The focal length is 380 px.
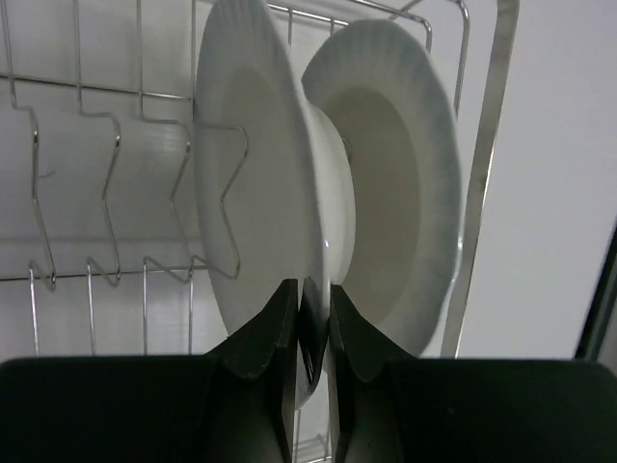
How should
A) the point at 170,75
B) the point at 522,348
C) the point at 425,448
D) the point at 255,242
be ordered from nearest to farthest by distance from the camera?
the point at 425,448 < the point at 255,242 < the point at 170,75 < the point at 522,348

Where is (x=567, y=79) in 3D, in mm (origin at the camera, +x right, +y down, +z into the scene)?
(261, -163, 389)

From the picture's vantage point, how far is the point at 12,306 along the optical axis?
23.4 centimetres

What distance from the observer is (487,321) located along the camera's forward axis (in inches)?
16.85

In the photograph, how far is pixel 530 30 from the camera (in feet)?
1.160

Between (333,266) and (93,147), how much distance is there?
7.15 inches

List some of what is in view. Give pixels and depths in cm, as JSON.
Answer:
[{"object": "gripped white plate", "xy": [260, 193], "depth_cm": 19.5}]

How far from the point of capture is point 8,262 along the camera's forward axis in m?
0.227

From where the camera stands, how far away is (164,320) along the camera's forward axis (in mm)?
276

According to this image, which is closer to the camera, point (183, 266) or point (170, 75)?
point (170, 75)

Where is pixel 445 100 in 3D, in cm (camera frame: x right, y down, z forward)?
(4.9, -5.1, 14.3)

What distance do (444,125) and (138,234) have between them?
0.674 ft

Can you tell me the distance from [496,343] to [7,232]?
1.556 feet

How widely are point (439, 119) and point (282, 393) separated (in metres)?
0.117

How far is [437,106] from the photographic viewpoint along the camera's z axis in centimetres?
14.7

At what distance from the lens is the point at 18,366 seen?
0.033 metres

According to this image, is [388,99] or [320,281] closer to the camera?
[320,281]

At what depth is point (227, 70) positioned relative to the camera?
188mm
